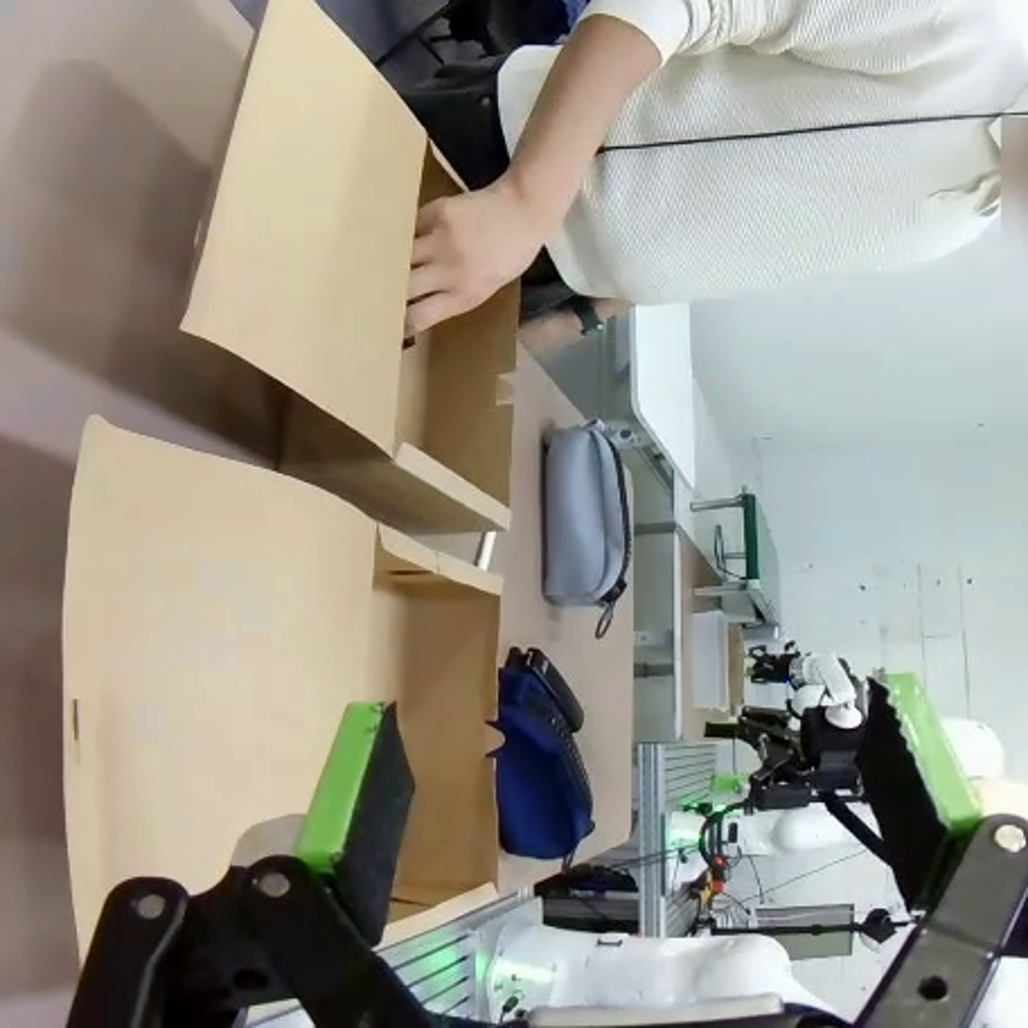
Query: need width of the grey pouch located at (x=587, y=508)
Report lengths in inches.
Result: roughly 4.0 in
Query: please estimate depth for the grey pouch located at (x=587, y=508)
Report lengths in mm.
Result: roughly 951 mm
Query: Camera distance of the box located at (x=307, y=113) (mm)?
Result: roughly 371 mm
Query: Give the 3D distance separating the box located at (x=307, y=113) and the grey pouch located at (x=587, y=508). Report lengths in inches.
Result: roughly 24.9 in
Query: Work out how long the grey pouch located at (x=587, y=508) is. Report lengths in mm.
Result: roughly 216 mm
